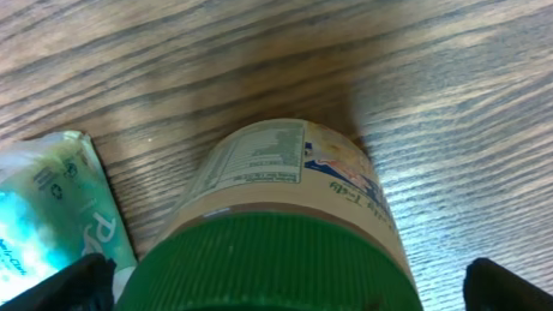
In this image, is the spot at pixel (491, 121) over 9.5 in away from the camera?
nope
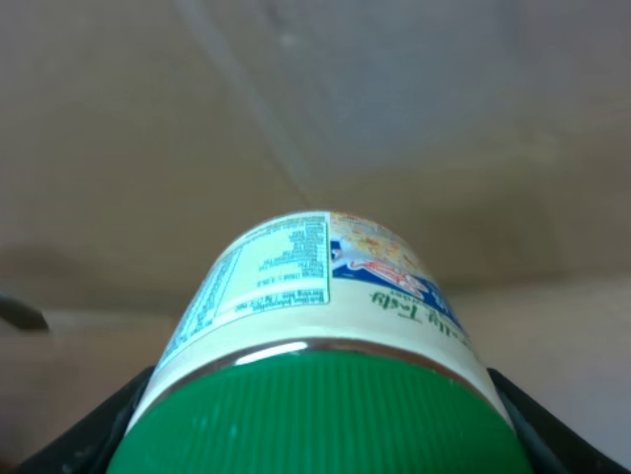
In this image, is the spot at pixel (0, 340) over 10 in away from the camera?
yep
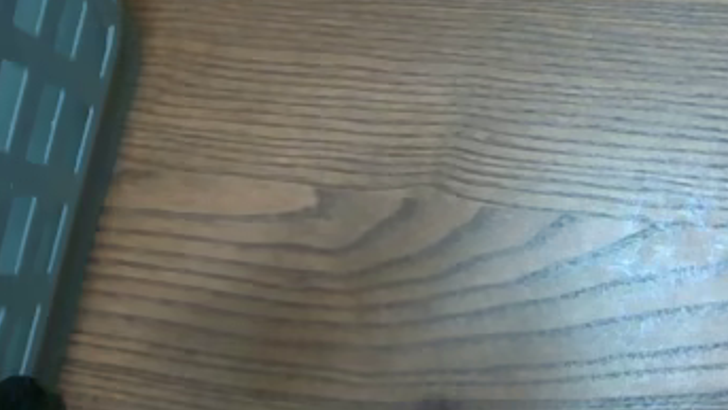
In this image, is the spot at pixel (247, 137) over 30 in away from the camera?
nope
